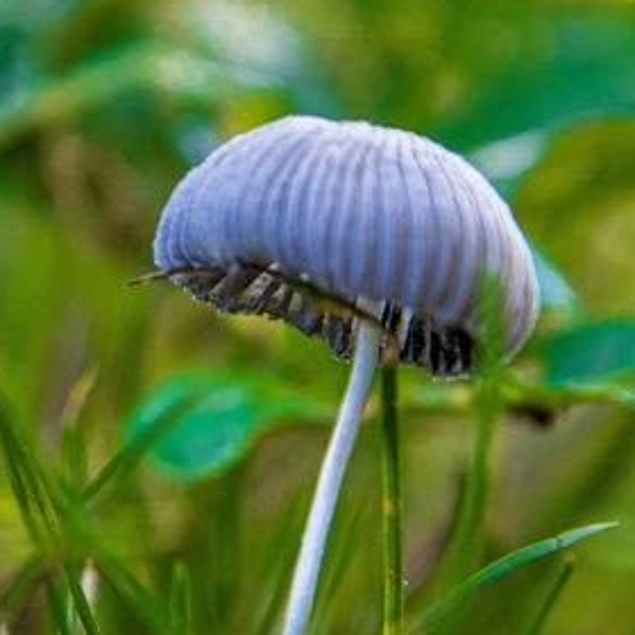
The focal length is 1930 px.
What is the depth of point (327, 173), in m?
0.10
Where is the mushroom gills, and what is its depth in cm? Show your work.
Pixel: (327, 314)
Edges: (171, 273), (472, 357)
Size in the image = √((472 - 171)² + (357 - 273)²) = 313 px
True size ≈ 1.8 cm
Distance = focal length × true size / size in the image = 1930 × 1.8 / 313 = 11.1 cm
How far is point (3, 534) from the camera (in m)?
0.13
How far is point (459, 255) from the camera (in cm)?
9.7
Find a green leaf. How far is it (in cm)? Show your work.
Pixel: (212, 420)
Edges: (128, 443), (323, 402)
Size in the image = √((323 - 128)² + (443 - 402)²) = 199 px
True size ≈ 1.2 cm
Distance = focal length × true size / size in the image = 1930 × 1.2 / 199 = 11.6 cm
